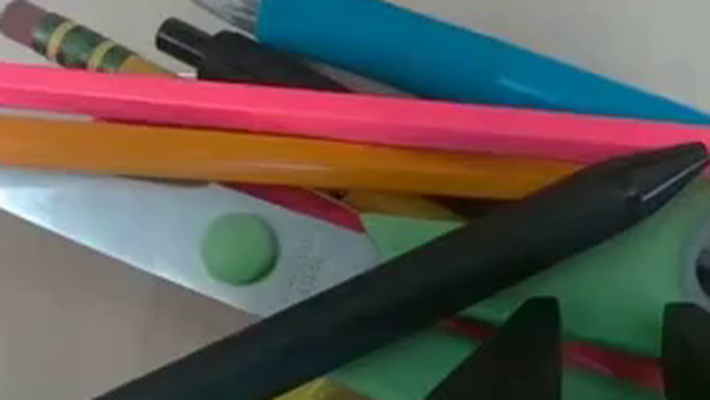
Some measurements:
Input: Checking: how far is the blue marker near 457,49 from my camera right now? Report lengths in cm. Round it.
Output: 13 cm
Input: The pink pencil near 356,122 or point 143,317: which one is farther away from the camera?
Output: Point 143,317
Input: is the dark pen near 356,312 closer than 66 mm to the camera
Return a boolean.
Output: False
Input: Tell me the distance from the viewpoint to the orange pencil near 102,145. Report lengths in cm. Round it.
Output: 12 cm
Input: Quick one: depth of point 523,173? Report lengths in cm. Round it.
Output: 11 cm
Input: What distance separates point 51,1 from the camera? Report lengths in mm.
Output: 176 mm
